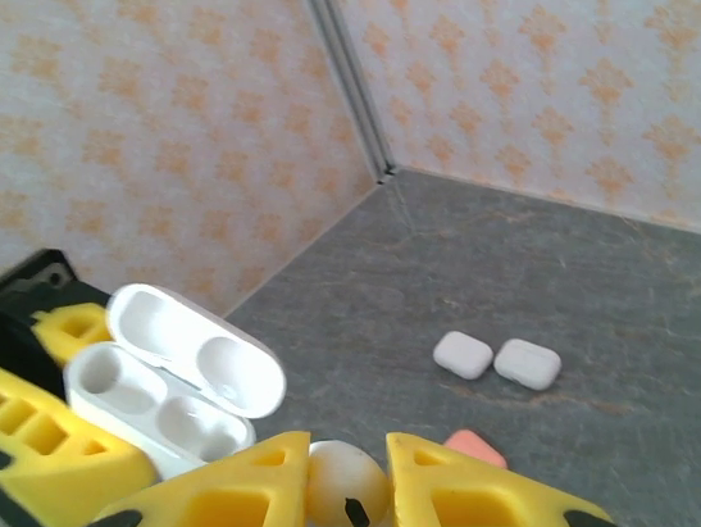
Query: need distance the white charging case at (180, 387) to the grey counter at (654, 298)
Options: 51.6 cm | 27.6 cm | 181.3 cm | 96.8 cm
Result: 51.6 cm
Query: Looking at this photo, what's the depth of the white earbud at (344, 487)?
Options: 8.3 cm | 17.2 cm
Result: 8.3 cm
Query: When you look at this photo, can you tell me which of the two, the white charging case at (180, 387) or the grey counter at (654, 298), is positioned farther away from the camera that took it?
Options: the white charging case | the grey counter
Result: the grey counter
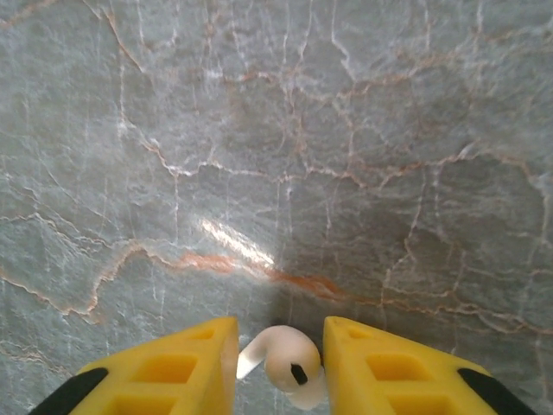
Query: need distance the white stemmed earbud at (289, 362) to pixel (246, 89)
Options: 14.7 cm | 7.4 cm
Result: 7.4 cm
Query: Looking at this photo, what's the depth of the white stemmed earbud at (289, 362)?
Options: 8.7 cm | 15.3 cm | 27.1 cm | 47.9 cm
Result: 8.7 cm
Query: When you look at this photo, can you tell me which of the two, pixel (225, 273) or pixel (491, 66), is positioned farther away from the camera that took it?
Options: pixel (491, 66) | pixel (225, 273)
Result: pixel (225, 273)
